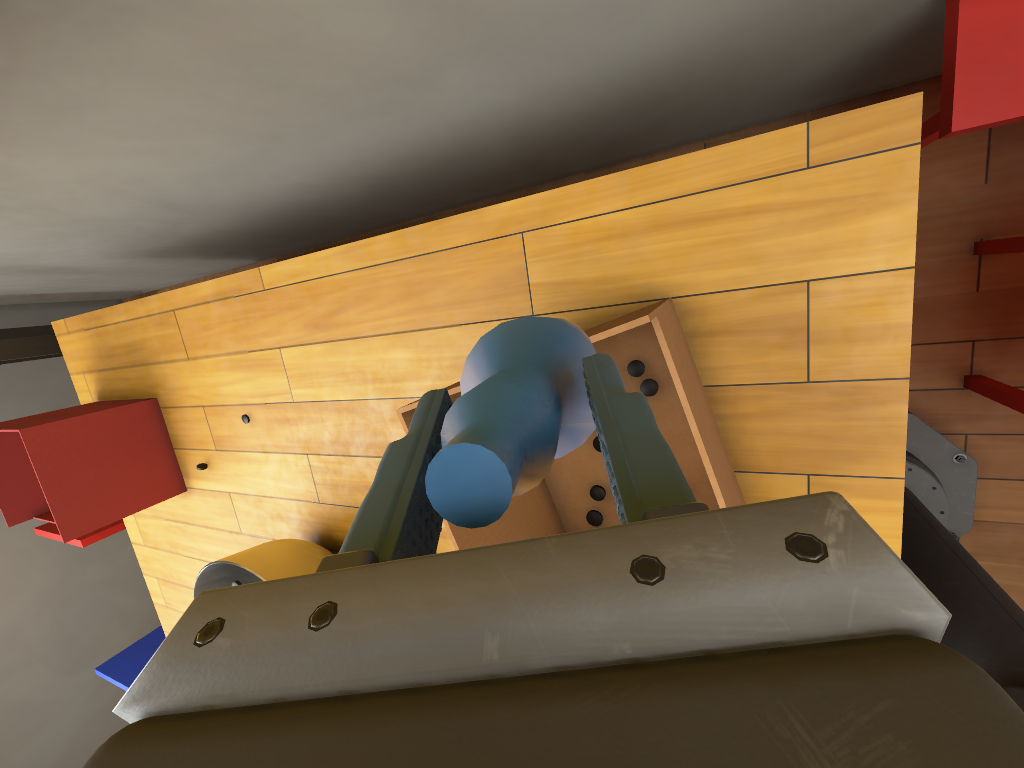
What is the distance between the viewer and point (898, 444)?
1.688 ft

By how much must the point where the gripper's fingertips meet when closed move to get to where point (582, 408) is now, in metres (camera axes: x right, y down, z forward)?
(0.026, 0.006, 0.015)

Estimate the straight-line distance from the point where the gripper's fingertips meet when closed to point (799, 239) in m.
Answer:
0.528

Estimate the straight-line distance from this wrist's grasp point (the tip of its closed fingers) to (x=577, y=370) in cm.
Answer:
2.9

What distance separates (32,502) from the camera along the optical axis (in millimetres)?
1240

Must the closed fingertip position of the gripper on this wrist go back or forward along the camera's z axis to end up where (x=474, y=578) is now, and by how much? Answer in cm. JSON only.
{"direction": "back", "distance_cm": 9.1}

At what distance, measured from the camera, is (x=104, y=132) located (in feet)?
2.145

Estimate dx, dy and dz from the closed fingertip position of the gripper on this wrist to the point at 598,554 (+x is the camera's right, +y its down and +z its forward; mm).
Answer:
(10, 21, -93)

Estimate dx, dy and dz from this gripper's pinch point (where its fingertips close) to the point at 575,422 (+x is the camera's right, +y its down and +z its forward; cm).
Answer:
(2.3, 1.2, 1.4)

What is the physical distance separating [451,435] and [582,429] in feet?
0.280

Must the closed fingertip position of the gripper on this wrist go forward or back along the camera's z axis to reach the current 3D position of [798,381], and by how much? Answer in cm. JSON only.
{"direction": "forward", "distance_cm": 38.8}

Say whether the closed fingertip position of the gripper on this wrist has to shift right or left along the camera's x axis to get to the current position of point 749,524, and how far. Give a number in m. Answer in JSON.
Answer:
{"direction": "right", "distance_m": 0.032}

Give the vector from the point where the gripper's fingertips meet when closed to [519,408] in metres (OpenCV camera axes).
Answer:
(-0.001, 0.002, -0.050)

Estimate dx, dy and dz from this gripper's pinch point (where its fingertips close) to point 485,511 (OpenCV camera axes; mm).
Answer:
(-8, 21, -72)

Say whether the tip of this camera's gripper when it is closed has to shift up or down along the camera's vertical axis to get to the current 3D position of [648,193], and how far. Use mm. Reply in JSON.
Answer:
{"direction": "up", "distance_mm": 263}

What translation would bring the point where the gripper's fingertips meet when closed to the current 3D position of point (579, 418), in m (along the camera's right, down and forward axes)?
(0.025, 0.010, 0.016)

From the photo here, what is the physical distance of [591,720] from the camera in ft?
0.145

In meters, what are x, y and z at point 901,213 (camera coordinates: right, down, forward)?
(0.437, -0.191, 0.463)

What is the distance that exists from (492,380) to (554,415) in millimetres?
20

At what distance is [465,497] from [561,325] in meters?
0.114
